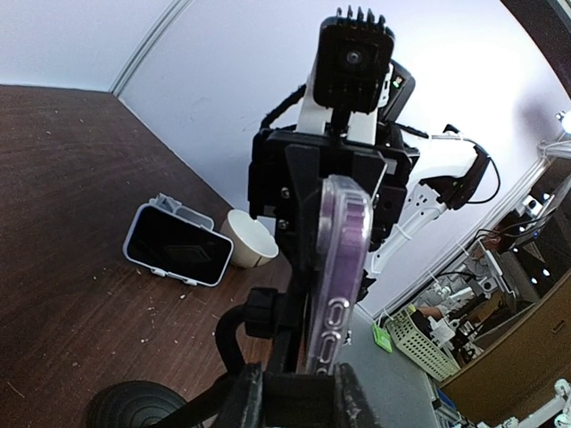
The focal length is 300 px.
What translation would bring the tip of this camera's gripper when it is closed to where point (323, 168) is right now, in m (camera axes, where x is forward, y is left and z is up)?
(0.073, -0.016, 0.083)

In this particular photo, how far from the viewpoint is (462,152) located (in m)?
0.38

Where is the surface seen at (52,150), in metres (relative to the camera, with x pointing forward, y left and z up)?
(0.354, 0.376, 0.113)

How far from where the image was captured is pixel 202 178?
0.71 meters

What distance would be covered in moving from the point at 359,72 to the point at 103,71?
0.78 meters

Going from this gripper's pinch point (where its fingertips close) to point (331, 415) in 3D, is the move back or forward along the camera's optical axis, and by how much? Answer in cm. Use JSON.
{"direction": "back", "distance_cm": 3.1}

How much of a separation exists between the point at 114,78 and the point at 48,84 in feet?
0.74

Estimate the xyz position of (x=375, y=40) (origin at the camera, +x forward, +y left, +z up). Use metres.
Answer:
(0.117, -0.037, 0.084)

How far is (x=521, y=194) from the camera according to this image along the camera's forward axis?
0.68 meters

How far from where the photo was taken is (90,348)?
0.22 meters

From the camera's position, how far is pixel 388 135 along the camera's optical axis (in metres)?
0.26

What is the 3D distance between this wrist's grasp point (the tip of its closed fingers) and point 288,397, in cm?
1.3

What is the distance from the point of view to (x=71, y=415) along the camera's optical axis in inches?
6.37

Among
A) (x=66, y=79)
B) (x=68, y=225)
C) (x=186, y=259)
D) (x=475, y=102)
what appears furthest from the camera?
(x=475, y=102)

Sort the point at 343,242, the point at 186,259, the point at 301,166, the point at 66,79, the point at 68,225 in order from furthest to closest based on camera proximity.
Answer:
the point at 66,79 > the point at 186,259 > the point at 68,225 > the point at 301,166 > the point at 343,242

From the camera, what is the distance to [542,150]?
635 mm

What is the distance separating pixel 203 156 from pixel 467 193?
62.5 centimetres

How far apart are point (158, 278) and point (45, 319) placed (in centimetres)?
17.3

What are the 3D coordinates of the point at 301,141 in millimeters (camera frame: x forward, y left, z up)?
(167, -4, 46)

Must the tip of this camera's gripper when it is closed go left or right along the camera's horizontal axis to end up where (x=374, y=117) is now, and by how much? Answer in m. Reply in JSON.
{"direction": "right", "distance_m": 0.050}

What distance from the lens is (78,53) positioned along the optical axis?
1.594 ft

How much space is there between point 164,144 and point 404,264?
0.71 metres

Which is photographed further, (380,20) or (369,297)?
(369,297)

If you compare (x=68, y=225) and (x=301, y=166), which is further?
(x=68, y=225)

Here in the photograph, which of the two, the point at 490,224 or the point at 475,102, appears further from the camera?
the point at 490,224

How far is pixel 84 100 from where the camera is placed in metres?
0.52

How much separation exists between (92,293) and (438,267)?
79.9 centimetres
